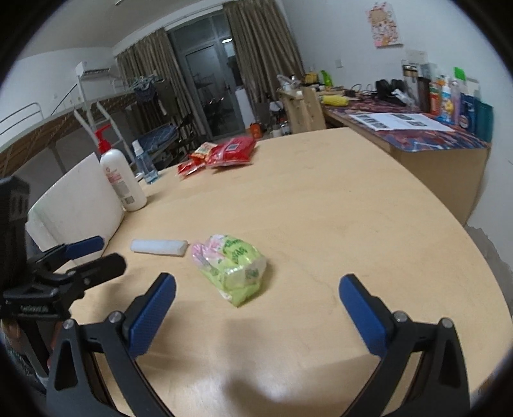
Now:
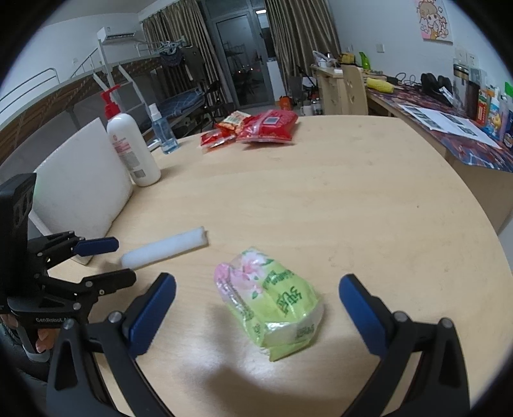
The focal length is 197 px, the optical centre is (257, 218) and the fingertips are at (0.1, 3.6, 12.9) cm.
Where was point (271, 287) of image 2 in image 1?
[227, 250]
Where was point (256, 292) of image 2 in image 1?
[220, 259]
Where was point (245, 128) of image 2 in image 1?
[212, 156]
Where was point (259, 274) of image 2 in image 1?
[220, 245]
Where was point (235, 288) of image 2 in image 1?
[206, 259]
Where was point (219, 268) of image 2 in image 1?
[194, 247]
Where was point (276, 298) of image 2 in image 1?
[231, 256]
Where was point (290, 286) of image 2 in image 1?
[239, 246]
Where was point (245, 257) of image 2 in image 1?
[212, 238]
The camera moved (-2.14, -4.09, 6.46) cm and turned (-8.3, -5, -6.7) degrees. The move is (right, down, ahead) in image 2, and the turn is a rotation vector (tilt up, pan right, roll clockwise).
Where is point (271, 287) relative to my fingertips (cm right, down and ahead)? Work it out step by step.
Match in image 1: (227, 250)
Lens distortion: small
With the camera's turn undone = (227, 250) rotated by (8.3, 5, 6.7) degrees = (243, 218)
Parallax in y = 218 - 287 = -69 px
Pixels from centre = 218 - 218 = 0 px
Depth = (focal length × move down - pixels from centre × move ahead) / parallax = (197 × (-4.09) - 0 × 6.46) / (-69) = (-805.73 - 0) / (-69) = -805.73 / (-69) = 11.7 cm
Right of the camera ≈ 0.9 cm
Down from the camera ≈ 4.3 cm
From the fingertips = (right, down, depth) - fingertips = (0.9, 4.3, 11.7) - (0.1, 3.6, 12.9) = (0.8, 0.7, -1.2) cm
Would the fingertips close on that exact spot? yes
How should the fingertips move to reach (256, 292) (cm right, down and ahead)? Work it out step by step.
Match in image 1: (220, 259)
Lens distortion: small
With the camera's turn undone = (220, 259) rotated by (8.3, 5, 6.7) degrees = (235, 226)
Parallax in y = 226 - 292 = -66 px
Pixels from centre = 226 - 218 = 8 px
Depth = (focal length × move down - pixels from centre × move ahead) / parallax = (197 × (-4.09) - 8 × 6.46) / (-66) = (-805.73 - 51.68) / (-66) = -857.41 / (-66) = 13.0 cm
Right of the camera ≈ -0.1 cm
Down from the camera ≈ 5.1 cm
From the fingertips = (right, down, depth) - fingertips = (-0.1, 5.1, 13.0) - (0.1, 3.6, 12.9) = (-0.2, 1.5, 0.1) cm
Would the fingertips close on that exact spot? maybe
